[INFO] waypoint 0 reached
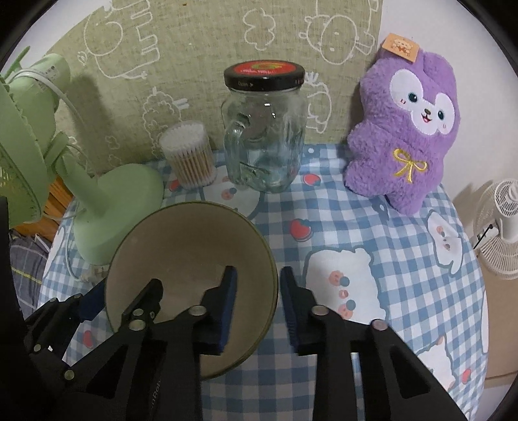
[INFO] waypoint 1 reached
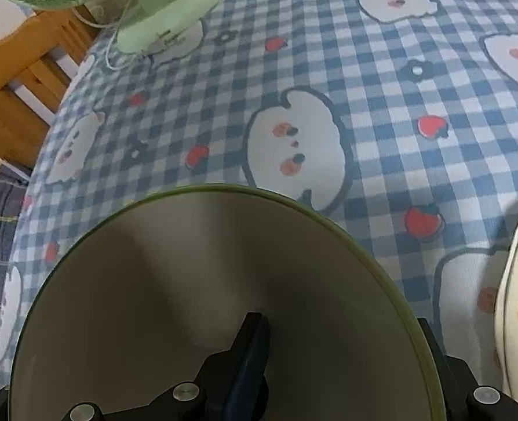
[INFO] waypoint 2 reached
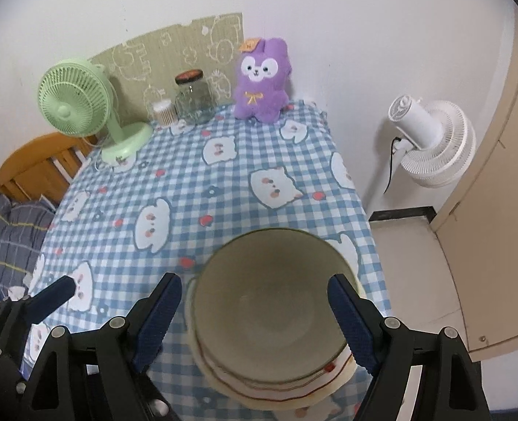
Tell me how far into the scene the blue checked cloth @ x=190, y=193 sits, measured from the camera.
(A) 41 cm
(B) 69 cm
A
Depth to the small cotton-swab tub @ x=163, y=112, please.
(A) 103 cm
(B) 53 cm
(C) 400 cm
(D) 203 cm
B
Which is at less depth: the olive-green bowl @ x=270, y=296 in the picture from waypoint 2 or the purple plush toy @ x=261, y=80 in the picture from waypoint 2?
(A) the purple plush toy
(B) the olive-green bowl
B
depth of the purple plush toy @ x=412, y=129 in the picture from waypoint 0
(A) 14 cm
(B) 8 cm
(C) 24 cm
A
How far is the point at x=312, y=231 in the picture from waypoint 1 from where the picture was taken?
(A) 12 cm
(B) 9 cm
B
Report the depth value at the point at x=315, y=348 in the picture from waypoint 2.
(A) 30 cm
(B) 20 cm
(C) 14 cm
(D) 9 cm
C
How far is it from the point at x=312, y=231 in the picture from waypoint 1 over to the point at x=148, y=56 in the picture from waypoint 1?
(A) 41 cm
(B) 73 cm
A
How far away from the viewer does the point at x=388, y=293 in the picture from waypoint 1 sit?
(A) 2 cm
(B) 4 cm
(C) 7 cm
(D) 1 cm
C
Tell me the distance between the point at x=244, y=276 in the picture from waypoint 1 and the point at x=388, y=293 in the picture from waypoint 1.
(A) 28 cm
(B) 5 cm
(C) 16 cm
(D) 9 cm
B
